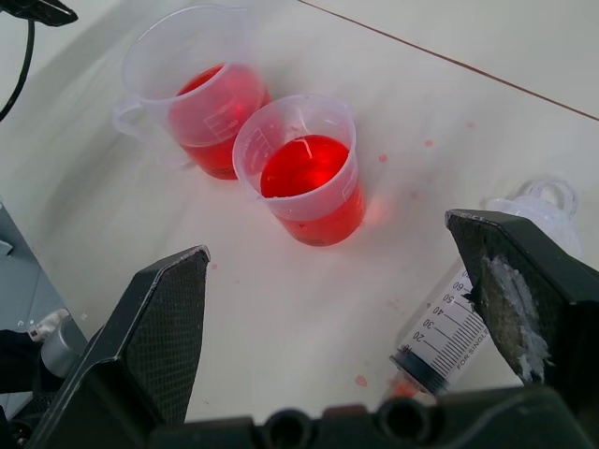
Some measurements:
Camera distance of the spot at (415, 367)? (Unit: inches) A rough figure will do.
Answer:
Roughly 8 inches.
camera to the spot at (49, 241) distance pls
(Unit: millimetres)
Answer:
Roughly 351 millimetres.
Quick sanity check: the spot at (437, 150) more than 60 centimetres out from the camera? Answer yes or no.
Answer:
No.
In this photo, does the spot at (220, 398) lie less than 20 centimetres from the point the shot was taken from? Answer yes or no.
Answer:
No.
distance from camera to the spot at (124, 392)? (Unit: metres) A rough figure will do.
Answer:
Roughly 0.06 metres.
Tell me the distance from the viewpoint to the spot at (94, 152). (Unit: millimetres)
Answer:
Roughly 387 millimetres.
